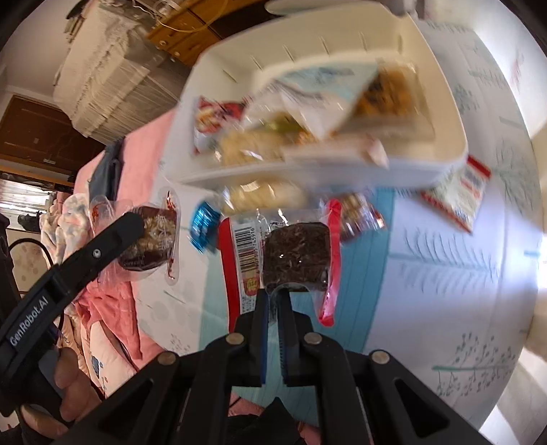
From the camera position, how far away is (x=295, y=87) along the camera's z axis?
200 millimetres

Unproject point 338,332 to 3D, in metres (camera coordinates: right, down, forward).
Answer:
(0.071, 0.119, 0.212)

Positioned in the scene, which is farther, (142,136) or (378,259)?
(142,136)

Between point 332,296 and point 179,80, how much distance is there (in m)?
1.553

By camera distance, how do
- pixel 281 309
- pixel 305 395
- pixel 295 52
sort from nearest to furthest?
pixel 281 309
pixel 305 395
pixel 295 52

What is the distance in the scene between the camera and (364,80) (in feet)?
0.570

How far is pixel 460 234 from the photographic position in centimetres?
16.7

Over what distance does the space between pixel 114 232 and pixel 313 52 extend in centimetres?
35.4

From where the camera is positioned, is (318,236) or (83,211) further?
(83,211)

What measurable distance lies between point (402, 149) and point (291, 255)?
0.619 feet

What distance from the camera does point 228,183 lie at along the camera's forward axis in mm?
232

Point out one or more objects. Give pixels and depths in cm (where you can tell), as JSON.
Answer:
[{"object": "dark brownie packet", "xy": [295, 254], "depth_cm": 11.9}, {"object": "pale puffed-rice pack", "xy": [267, 197], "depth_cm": 20.9}, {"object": "red-trimmed white packet", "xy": [461, 195]}]

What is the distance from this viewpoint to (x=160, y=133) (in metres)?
0.671

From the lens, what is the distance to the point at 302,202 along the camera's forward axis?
0.210 m

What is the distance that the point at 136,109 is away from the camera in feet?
4.267

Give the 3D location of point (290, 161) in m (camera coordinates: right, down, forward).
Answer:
(0.013, -0.049, 0.171)

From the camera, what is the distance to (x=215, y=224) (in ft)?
0.978

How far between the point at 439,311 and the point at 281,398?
0.729 feet
